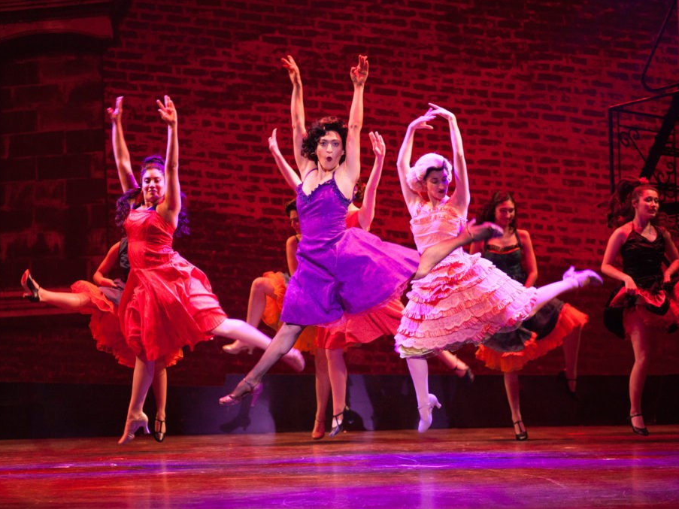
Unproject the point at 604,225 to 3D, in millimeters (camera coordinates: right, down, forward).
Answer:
(2545, -274, 8952)

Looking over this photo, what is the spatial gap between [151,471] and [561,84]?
6126mm

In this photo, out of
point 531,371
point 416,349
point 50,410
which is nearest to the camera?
point 416,349

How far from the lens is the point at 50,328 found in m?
7.34

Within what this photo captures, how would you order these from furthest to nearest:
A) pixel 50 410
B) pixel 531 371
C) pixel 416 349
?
pixel 531 371 → pixel 50 410 → pixel 416 349

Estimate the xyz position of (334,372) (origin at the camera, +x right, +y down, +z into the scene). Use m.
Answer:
(-0.03, 0.75, 5.93)

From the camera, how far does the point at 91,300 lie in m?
5.97

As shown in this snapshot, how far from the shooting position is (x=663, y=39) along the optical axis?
916 centimetres

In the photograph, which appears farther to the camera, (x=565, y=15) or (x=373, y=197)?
(x=565, y=15)

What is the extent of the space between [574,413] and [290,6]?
14.2ft

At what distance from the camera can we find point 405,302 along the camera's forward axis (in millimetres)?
8302

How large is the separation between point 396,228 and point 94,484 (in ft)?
16.3

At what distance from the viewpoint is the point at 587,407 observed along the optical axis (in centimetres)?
810

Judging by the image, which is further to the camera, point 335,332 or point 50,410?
point 50,410

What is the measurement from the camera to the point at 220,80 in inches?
310

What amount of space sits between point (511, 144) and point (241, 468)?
17.2ft

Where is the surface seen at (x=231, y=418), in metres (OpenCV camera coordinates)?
(-0.87, 1.32, 7.50)

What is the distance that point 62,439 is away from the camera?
6.93m

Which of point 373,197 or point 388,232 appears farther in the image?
point 388,232

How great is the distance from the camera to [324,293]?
171 inches

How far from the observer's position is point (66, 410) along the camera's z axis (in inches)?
278

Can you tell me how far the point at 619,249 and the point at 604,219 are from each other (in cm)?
244

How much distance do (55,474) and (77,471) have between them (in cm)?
13
